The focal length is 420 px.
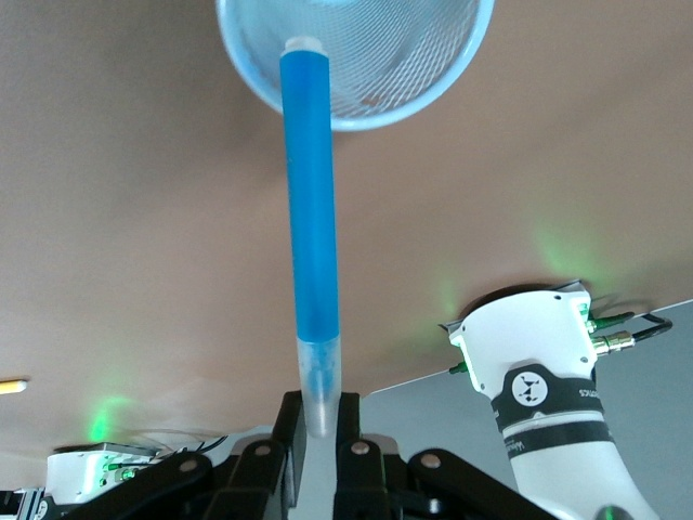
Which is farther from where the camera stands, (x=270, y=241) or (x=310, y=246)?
(x=270, y=241)

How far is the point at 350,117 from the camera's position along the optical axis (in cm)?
17.2

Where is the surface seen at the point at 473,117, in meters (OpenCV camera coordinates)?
(0.088, -0.101, 0.293)

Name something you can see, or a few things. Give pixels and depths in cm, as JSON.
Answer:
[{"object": "marker", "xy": [309, 217], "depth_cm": 12.8}]

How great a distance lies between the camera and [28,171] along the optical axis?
0.964 feet

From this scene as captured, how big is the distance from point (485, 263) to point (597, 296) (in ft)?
0.70

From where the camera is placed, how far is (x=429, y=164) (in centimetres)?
32.7

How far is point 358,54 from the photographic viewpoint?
192 millimetres

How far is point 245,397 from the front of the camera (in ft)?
2.53

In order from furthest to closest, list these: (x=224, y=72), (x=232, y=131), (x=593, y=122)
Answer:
(x=593, y=122), (x=232, y=131), (x=224, y=72)

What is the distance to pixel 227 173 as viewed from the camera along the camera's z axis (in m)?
0.32

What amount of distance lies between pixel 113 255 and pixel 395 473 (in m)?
0.36

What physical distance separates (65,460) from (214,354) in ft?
2.16

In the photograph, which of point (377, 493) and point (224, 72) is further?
point (224, 72)

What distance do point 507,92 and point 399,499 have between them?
0.26 metres

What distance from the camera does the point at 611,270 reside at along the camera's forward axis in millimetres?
501

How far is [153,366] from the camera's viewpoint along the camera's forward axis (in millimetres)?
607

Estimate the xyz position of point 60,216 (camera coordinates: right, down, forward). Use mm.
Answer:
(-232, -37, 334)
